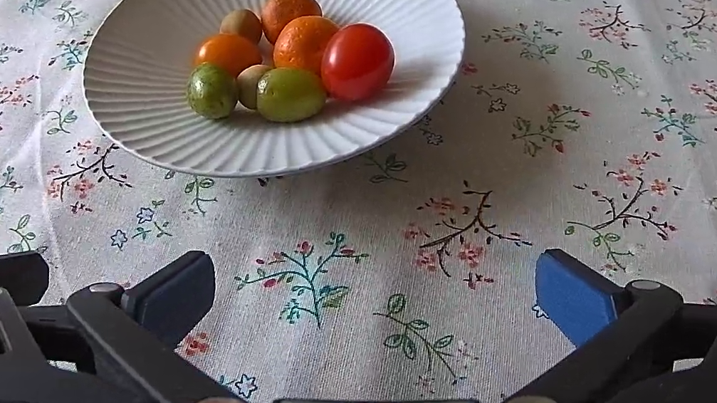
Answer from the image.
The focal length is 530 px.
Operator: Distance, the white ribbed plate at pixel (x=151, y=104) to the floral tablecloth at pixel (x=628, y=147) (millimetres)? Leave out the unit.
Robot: 253
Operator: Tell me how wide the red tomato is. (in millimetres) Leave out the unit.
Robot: 33
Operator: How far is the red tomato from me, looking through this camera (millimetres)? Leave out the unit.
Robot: 242
